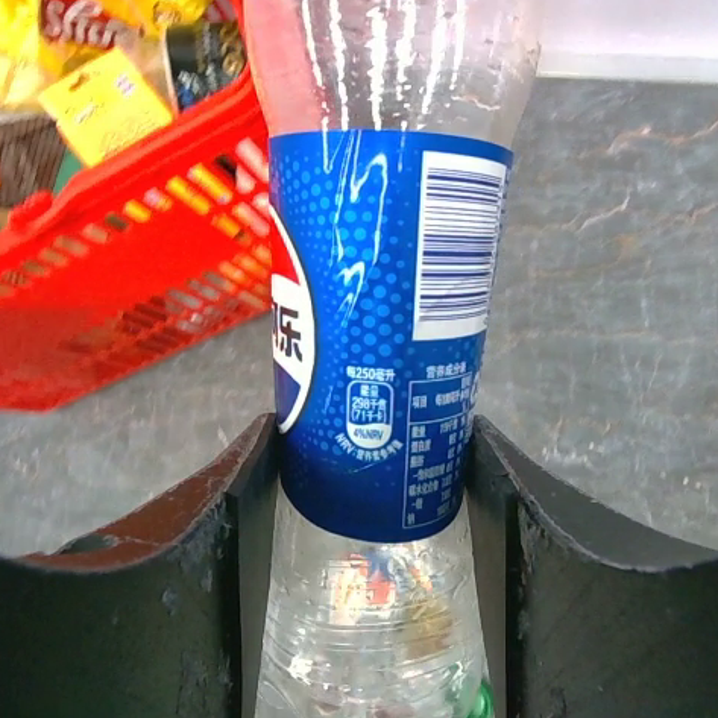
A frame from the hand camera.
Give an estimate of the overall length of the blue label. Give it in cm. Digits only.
7.9
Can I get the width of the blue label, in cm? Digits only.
4.3
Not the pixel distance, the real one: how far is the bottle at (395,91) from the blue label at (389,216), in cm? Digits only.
2.0
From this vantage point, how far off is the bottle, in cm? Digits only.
9.8
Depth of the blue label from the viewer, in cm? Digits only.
10.3
